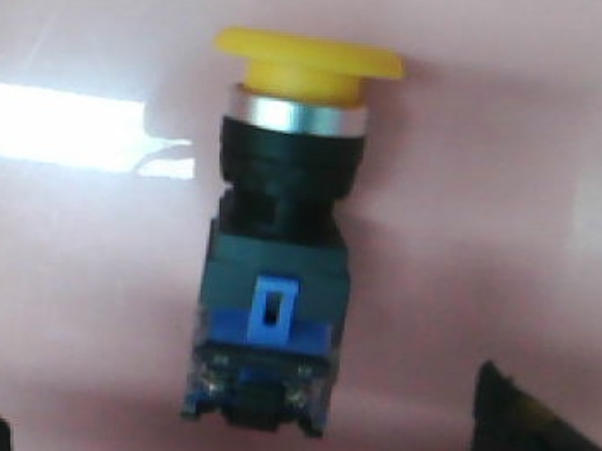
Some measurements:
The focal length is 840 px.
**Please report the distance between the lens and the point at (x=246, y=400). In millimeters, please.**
163 mm

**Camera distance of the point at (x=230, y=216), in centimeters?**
16.2 cm

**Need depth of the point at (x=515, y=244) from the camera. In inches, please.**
8.0 in

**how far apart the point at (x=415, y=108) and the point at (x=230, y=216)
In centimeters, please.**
5.9 cm

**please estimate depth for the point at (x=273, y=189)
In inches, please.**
6.2 in

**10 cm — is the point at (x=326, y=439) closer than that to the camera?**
nope

